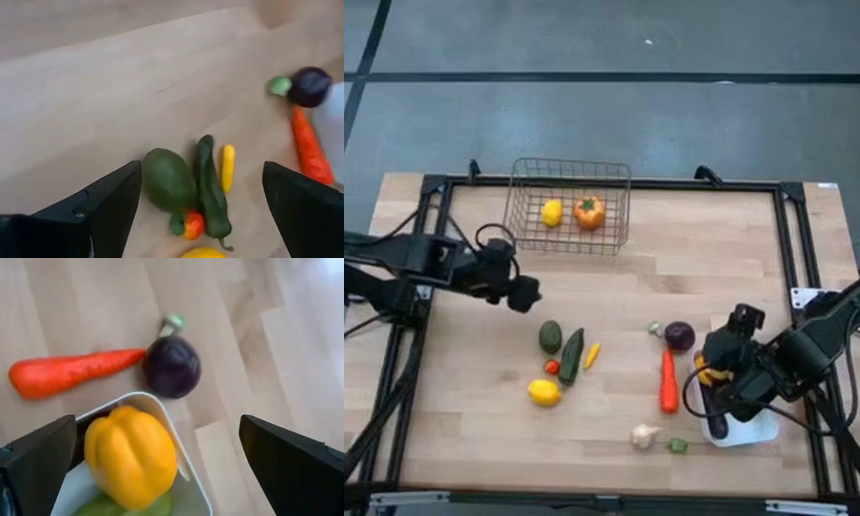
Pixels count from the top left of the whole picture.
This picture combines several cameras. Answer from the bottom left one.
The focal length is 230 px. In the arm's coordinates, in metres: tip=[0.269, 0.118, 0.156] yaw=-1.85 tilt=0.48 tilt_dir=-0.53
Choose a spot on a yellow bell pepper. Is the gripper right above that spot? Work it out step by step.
Yellow bell pepper: at (130, 456)
Spot straight below the gripper: (139, 420)
Offset right in the image ~ -0.009 m
Offset up in the image ~ -0.027 m
Image right, in the arm's axes = (cos(yaw), sin(yaw)) = (cos(-1.85), sin(-1.85)) = (-0.276, -0.961)
Image up, in the arm's axes = (-sin(yaw), cos(yaw)) = (0.961, -0.276)
Move = offset right * image right + offset up * image up = -0.009 * (-0.276, -0.961) + (-0.027) * (0.961, -0.276) = (-0.023, 0.016) m
Target = tip + move = (0.269, 0.118) + (-0.023, 0.016) = (0.246, 0.134) m
Distance to move = sqrt((-0.023)**2 + 0.016**2) = 0.028 m
Lined up (within 0.02 m)? 0.028 >= 0.02, so no
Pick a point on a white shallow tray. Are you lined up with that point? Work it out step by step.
White shallow tray: at (188, 494)
Spot straight below the gripper: (139, 420)
Offset right in the image ~ 0.054 m
Offset up in the image ~ -0.074 m
Image right, in the arm's axes = (cos(yaw), sin(yaw)) = (cos(-1.85), sin(-1.85)) = (-0.276, -0.961)
Image up, in the arm's axes = (-sin(yaw), cos(yaw)) = (0.961, -0.276)
Move = offset right * image right + offset up * image up = 0.054 * (-0.276, -0.961) + (-0.074) * (0.961, -0.276) = (-0.086, -0.031) m
Target = tip + move = (0.269, 0.118) + (-0.086, -0.031) = (0.183, 0.087) m
Distance to move = sqrt((-0.086)**2 + (-0.031)**2) = 0.091 m
Lined up (within 0.02 m)? 0.091 >= 0.02, so no
